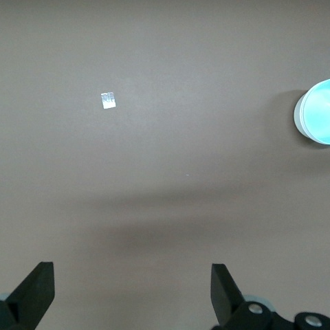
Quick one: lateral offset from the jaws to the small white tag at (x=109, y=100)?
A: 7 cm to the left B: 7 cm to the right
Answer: A
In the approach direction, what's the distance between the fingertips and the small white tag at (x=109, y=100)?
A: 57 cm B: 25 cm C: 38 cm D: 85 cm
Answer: C
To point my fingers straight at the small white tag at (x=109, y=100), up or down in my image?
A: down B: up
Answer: B
